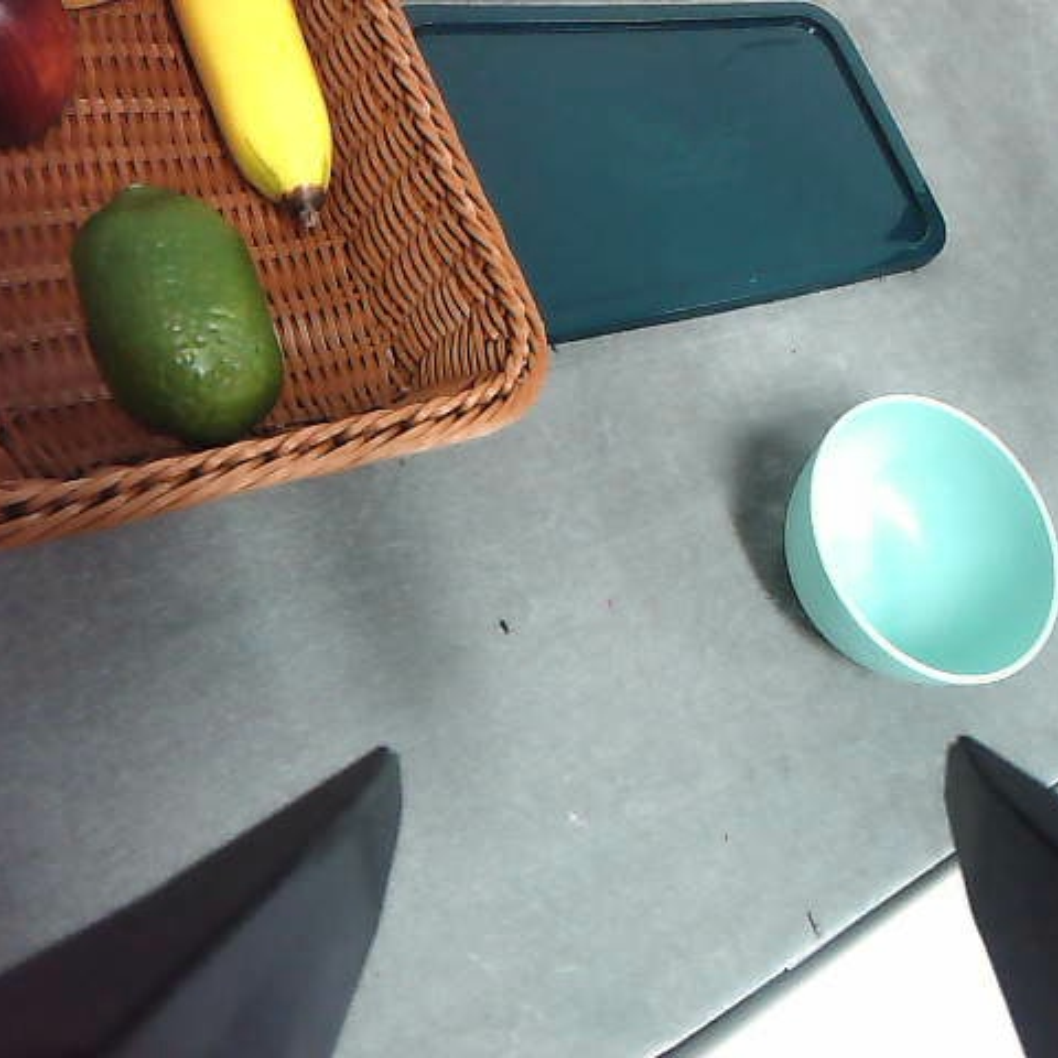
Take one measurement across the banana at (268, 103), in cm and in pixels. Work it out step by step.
True span: about 3.7 cm
Edge pixels: (216, 122), (320, 85)
Span in the image = sqrt((320 - 216)^2 + (122 - 85)^2) = 110 px
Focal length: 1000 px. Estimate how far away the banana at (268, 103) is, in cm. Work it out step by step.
Depth = focal length * true span / span in the image = 1000 * 3.7 / 110 = 33.6 cm
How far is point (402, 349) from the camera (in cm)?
37.0
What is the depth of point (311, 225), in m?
0.354
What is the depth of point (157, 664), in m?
0.311
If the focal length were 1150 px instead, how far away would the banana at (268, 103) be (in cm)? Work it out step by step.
Depth = focal length * true span / span in the image = 1150 * 3.7 / 110 = 38.7 cm
